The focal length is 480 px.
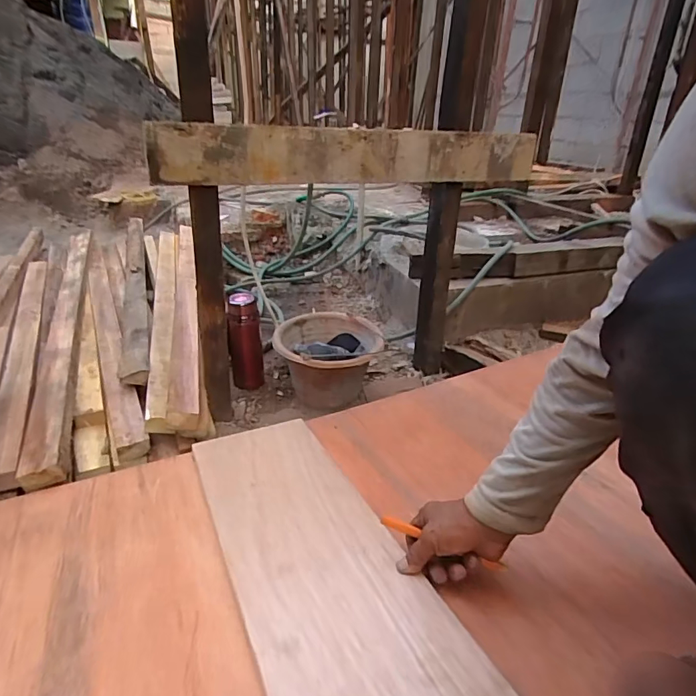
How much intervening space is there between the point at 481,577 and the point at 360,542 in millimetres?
148

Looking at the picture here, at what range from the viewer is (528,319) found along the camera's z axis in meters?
1.439

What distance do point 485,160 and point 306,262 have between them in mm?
980

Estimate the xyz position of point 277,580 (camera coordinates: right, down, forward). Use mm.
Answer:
(-80, 265, 544)

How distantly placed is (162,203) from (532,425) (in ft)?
7.104

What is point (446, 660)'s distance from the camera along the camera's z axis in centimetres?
45.1

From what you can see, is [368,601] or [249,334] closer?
[368,601]

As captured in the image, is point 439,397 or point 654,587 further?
point 439,397

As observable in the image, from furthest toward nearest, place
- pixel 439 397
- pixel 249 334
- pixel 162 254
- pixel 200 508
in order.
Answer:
1. pixel 162 254
2. pixel 249 334
3. pixel 439 397
4. pixel 200 508

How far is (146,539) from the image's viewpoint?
61.0 centimetres

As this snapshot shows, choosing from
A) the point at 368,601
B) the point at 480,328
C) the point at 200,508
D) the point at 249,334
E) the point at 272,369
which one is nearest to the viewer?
the point at 368,601

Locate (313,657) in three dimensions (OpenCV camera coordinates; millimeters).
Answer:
(-33, 294, 454)

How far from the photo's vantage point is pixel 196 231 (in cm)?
88.3

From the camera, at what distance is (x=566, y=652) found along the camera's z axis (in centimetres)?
46.1

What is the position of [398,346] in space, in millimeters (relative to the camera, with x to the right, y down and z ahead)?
(142, -3, 1343)

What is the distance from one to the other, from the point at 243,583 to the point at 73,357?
737 mm

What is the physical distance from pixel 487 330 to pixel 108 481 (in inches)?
41.67

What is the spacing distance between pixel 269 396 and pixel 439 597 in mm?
718

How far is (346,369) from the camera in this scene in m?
1.009

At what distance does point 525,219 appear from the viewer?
202.1cm

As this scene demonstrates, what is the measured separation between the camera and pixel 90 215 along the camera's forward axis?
2.450 meters

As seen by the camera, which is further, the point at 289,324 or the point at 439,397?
the point at 289,324

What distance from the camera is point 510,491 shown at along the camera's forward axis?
48.5cm
